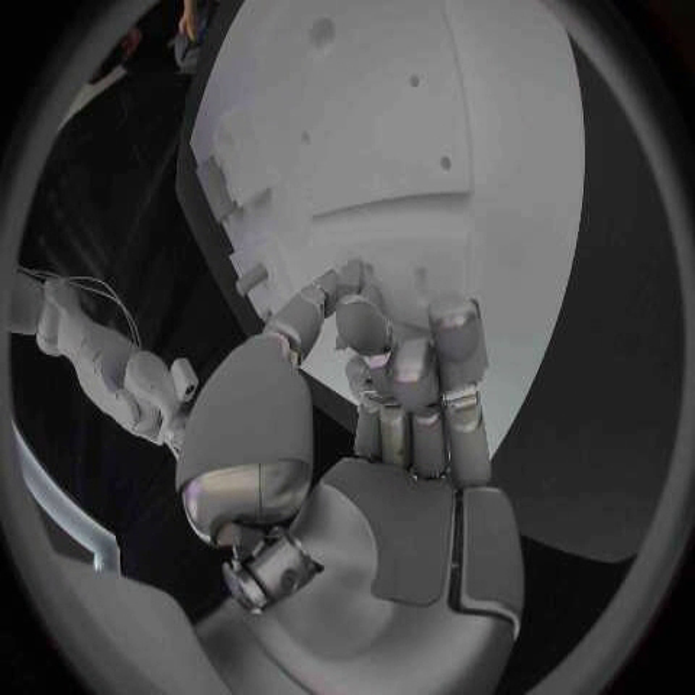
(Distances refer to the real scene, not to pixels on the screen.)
[request] How far is the spot at x=329, y=242 to the spot at x=283, y=284? Use a full sentence.
[reply] The distance from the spot at x=329, y=242 to the spot at x=283, y=284 is 9.8 centimeters.
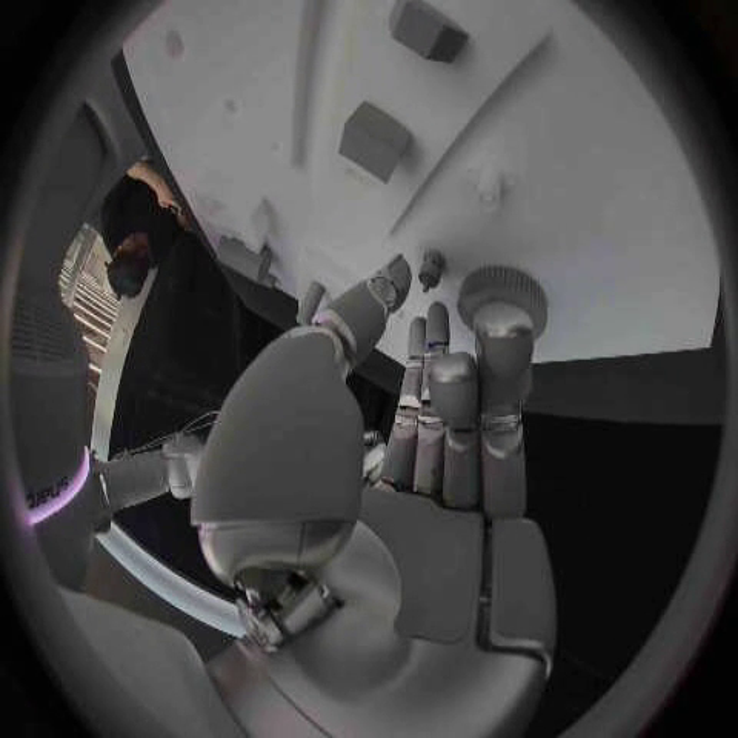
[request] How far is the spot at x=497, y=234 to the spot at x=249, y=194? Use a full sentence.
[reply] The distance from the spot at x=497, y=234 to the spot at x=249, y=194 is 17.2 centimeters.
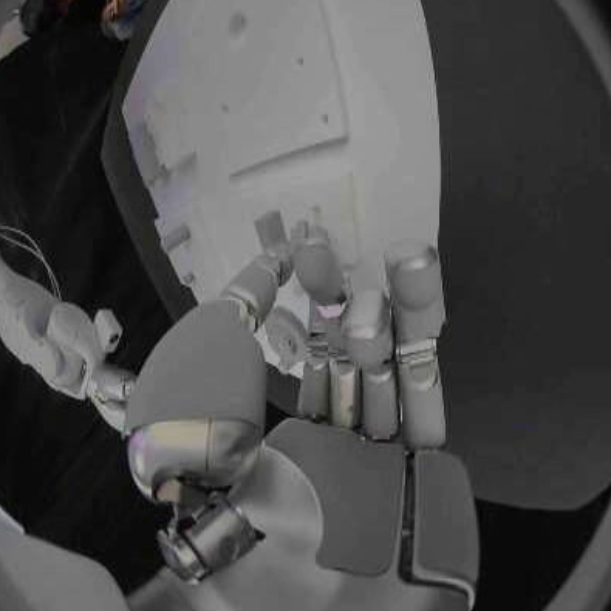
[request] How far is the spot at x=457, y=212 to the spot at x=263, y=184? Use a full sentence.
[reply] The distance from the spot at x=457, y=212 to the spot at x=263, y=184 is 13.7 centimeters.
